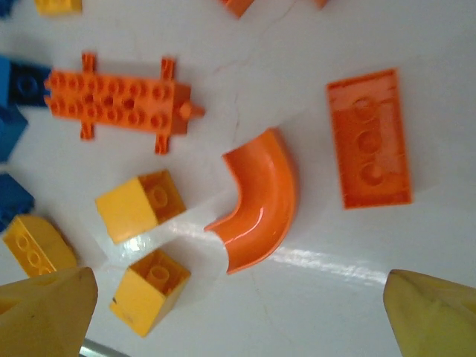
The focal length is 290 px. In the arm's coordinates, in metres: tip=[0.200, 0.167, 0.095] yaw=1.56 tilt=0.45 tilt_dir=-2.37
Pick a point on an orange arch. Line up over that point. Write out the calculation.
Orange arch: pixel (260, 201)
Spot straight below the gripper: (280, 223)
Offset right in the picture: about -0.011 m
Offset up in the picture: about 0.011 m
Picture right, in the arm's axes = (cos(yaw), sin(yaw)) = (cos(1.56), sin(1.56)) = (0.011, 1.000)
Picture up, in the arm's axes = (-sin(yaw), cos(yaw)) = (-1.000, 0.011)
Move = offset right * picture right + offset up * picture up = -0.011 * (0.011, 1.000) + 0.011 * (-1.000, 0.011) = (-0.011, -0.011) m
New position = tip + move = (0.200, 0.167) + (-0.011, -0.011) = (0.189, 0.156) m
Length of the move = sqrt((-0.011)^2 + (-0.011)^2) = 0.016 m
Lined up before moving (within 0.02 m)? 0.016 < 0.02, so yes
